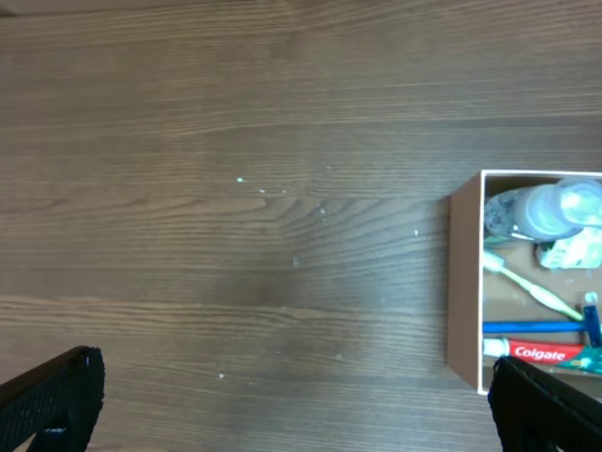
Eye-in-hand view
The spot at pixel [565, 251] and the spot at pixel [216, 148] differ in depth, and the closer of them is the spot at pixel [565, 251].
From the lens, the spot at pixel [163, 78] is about 50.8cm away.
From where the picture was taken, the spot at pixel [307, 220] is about 46.6cm away.
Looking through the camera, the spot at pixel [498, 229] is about 34.8cm away.
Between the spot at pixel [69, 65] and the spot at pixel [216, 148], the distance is 23.6cm.
